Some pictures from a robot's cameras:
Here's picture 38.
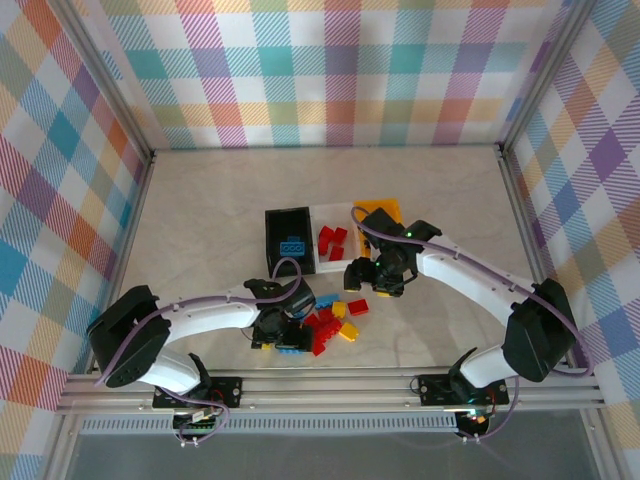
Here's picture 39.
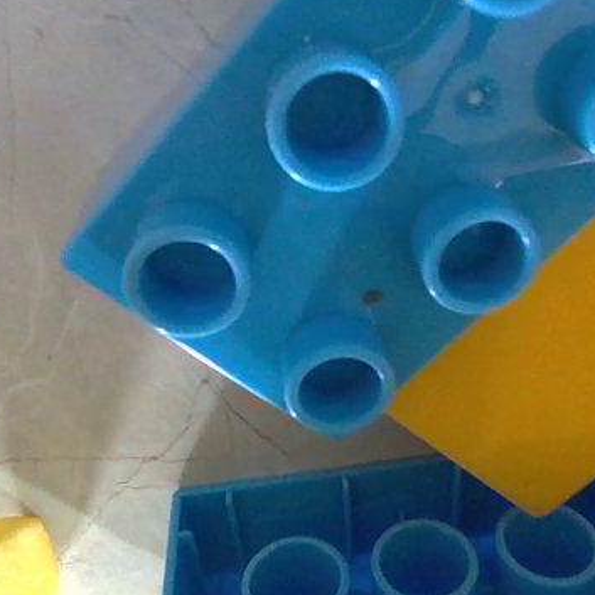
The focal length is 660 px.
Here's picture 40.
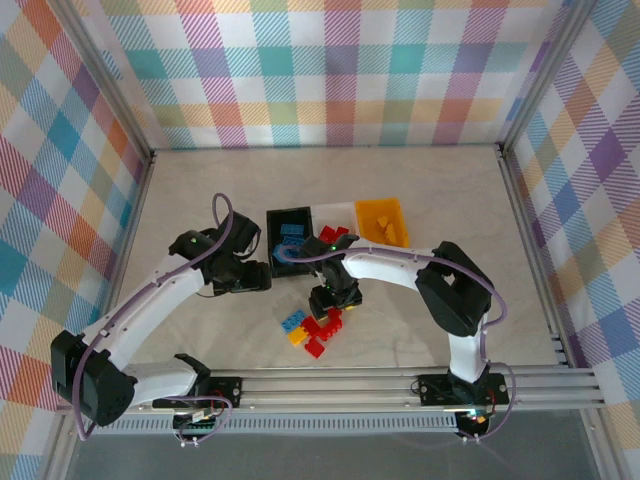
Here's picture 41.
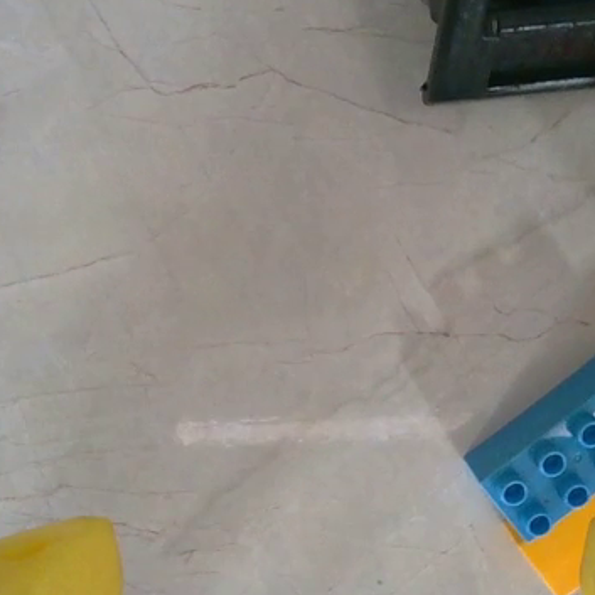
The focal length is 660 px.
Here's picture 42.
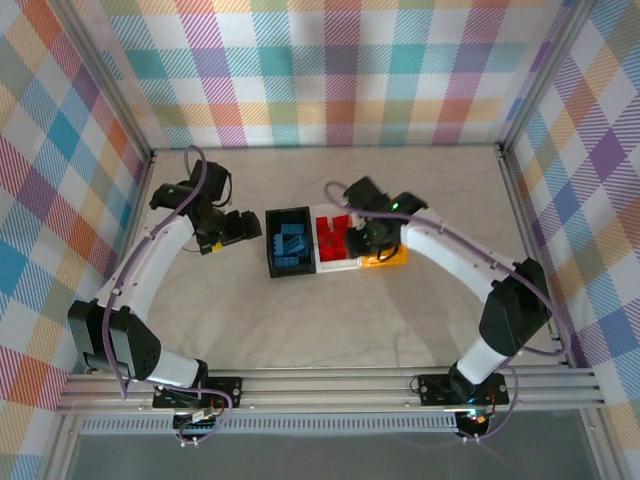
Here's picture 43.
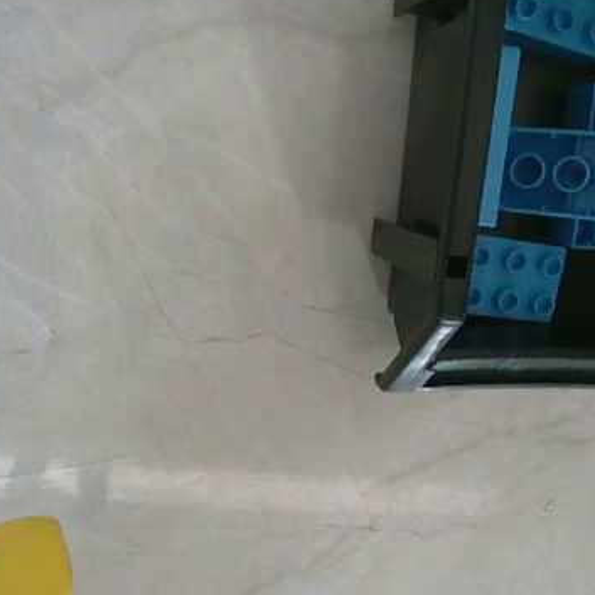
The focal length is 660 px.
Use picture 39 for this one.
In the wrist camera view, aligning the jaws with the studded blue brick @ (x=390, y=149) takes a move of 0.1 in to the right and 2.4 in up.
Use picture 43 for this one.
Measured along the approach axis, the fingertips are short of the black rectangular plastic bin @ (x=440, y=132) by 5.7 in.
